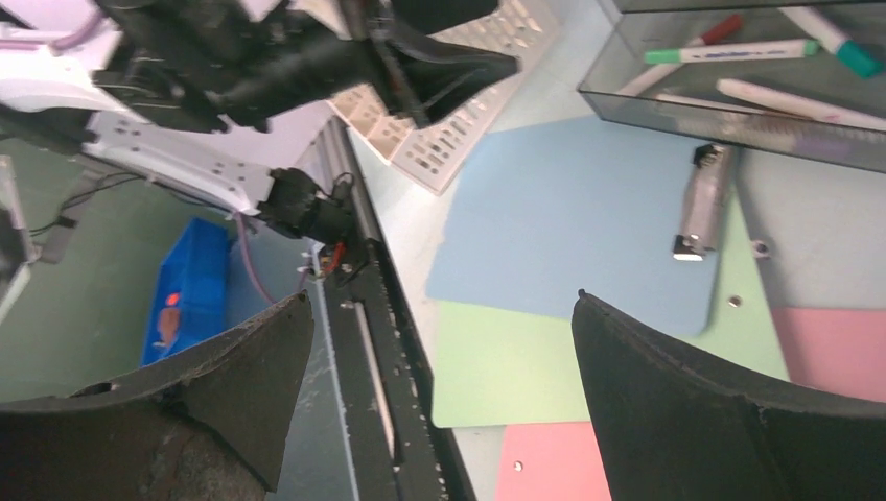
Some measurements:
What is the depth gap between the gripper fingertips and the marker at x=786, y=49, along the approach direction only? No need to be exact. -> It's 25 centimetres.
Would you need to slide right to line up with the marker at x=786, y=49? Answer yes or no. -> Yes
